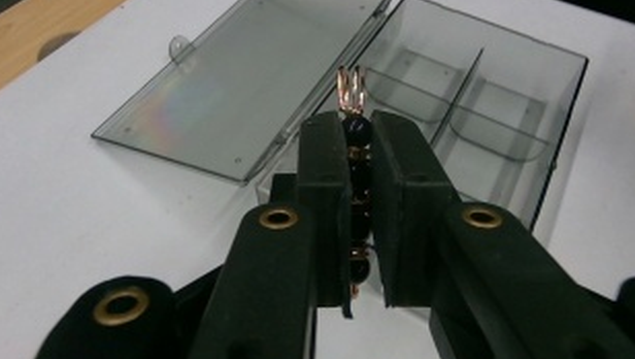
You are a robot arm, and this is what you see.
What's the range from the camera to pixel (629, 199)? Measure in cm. About 26.9 cm.
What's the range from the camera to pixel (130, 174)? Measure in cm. About 26.8 cm.
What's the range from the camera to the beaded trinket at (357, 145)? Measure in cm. About 11.5 cm.
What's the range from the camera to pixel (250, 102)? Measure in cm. About 30.0 cm.
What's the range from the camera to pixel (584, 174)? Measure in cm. About 27.8 cm.
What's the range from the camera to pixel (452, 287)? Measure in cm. About 7.8 cm.
